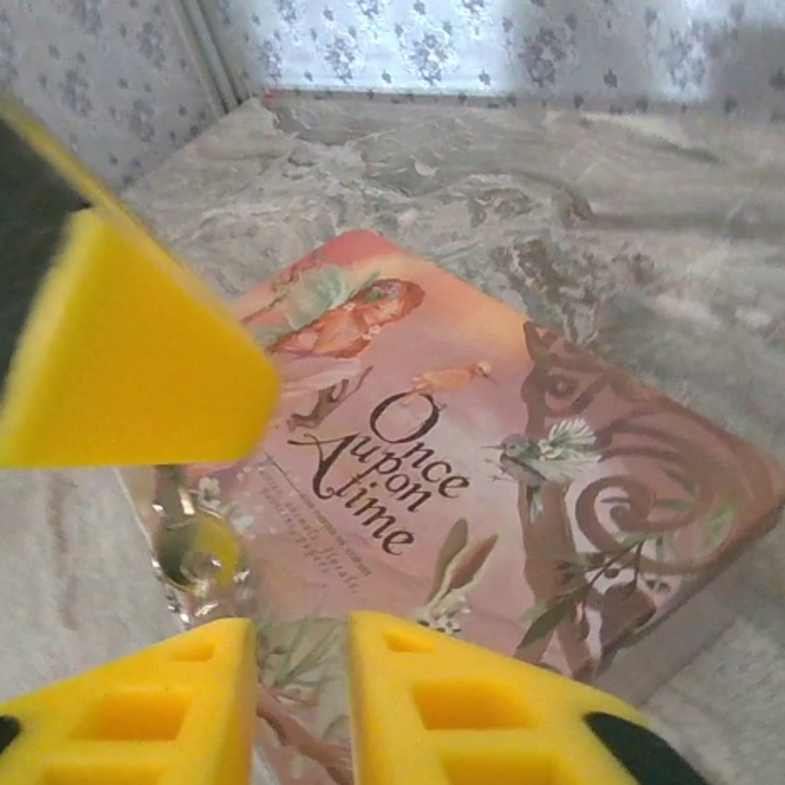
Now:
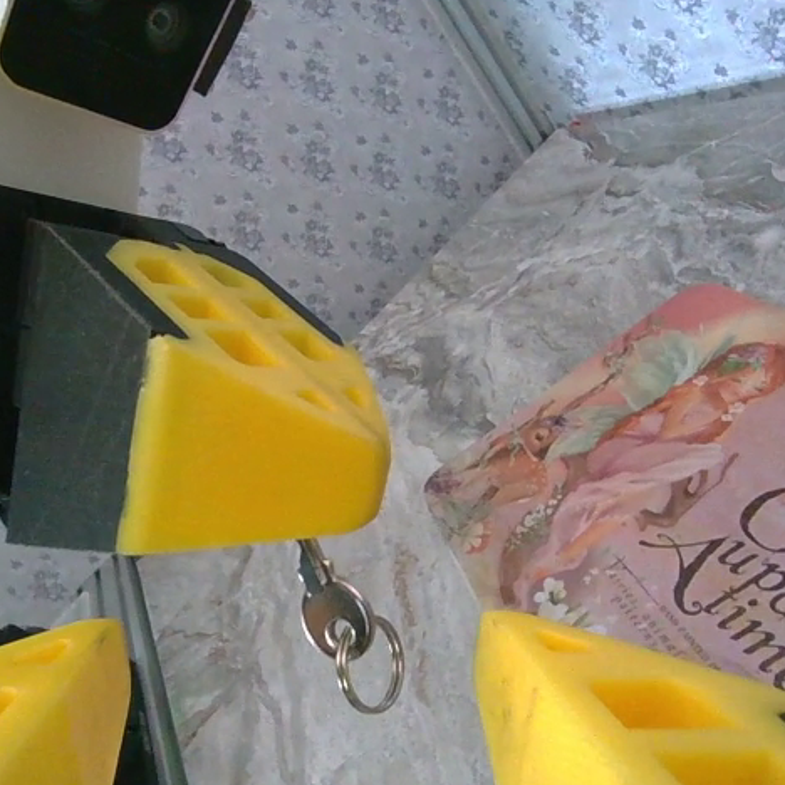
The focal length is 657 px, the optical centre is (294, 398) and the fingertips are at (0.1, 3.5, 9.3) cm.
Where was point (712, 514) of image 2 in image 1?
[348, 415]
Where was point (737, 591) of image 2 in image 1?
[362, 476]
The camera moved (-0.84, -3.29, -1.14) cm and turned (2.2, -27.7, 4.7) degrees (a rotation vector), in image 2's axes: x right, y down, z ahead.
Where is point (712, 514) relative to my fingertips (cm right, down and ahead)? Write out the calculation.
Match in image 1: (348, 415)
Lens distortion: small
With the camera's turn undone = (348, 415) rotated by (-2.2, 27.7, -4.7) degrees = (714, 426)
Parallax in y = 426 - 514 = -88 px
Pixels from centre = 426 - 398 = 28 px
Depth = (focal length * move down - pixels from centre * move ahead) / parallax = (657 * (-3.29) - 28 * (-1.14)) / (-88) = (-2161.53 - (-31.92)) / (-88) = -2129.61 / (-88) = 24.2 cm
Right of the camera ~ 15.6 cm
Down from the camera ~ 4.3 cm
Offset = (right, down, depth) - fingertips = (15.6, 4.3, 24.2) - (0.1, 3.5, 9.3) = (15.5, 0.8, 14.9) cm
Is that point where the fingertips would close? no
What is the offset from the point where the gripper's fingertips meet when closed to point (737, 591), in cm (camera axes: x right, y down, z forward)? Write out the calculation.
Match in image 1: (362, 476)
Lens distortion: small
With the camera's turn undone = (362, 476) rotated by (-2.2, 27.7, -4.7) degrees = (741, 498)
Parallax in y = 498 - 591 = -93 px
Pixels from centre = 498 - 398 = 100 px
Depth = (focal length * move down - pixels from centre * move ahead) / parallax = (657 * (-3.29) - 100 * (-1.14)) / (-93) = (-2161.53 - (-114)) / (-93) = -2047.53 / (-93) = 22.0 cm
Right of the camera ~ 15.0 cm
Down from the camera ~ 6.6 cm
Offset = (right, down, depth) - fingertips = (15.0, 6.6, 22.0) - (0.1, 3.5, 9.3) = (14.9, 3.1, 12.7) cm
Is that point where the fingertips would close? no
